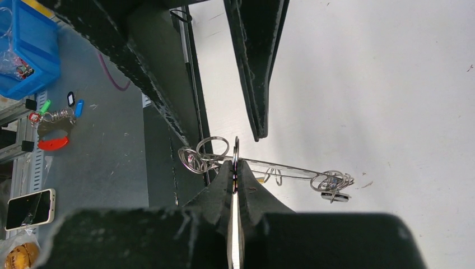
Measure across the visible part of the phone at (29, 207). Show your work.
Actual span ≈ 8.4 cm
Endpoints: (27, 194), (33, 226)
Span in pixels = √((33 − 27)² + (226 − 194)²) = 33 px
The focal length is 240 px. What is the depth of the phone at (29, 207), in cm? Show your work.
Depth = focal length × actual span ÷ span in pixels = 240 × 8.4 ÷ 33 = 61.1 cm
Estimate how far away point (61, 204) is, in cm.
57.3
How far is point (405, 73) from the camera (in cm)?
36.4
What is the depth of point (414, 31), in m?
0.372
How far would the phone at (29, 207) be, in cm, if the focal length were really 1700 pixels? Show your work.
Depth = focal length × actual span ÷ span in pixels = 1700 × 8.4 ÷ 33 = 432.7 cm
